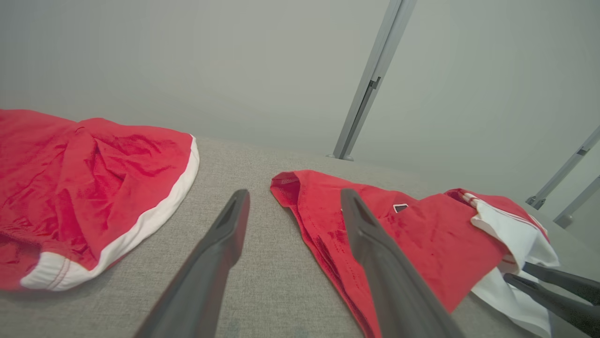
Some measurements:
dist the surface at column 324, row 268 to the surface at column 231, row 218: 143 millimetres.
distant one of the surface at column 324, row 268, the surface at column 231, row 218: The surface at column 324, row 268.
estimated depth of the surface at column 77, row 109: 553 millimetres.
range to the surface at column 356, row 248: 84 millimetres.
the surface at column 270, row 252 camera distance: 208 millimetres.
